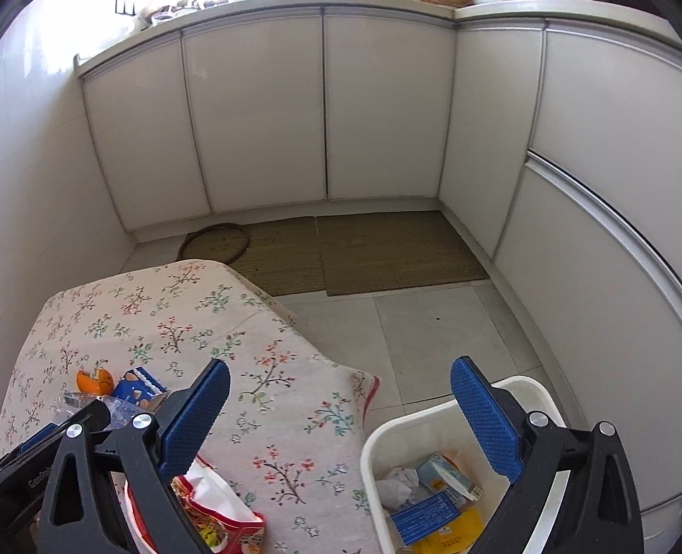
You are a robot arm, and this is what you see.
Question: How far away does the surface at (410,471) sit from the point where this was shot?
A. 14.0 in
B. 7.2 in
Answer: A

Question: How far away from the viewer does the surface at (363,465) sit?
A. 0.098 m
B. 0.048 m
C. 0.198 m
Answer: C

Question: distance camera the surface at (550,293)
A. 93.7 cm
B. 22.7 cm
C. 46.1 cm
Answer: C

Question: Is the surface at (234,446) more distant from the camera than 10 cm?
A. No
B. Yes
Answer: B

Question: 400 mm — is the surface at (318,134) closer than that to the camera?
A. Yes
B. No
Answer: B

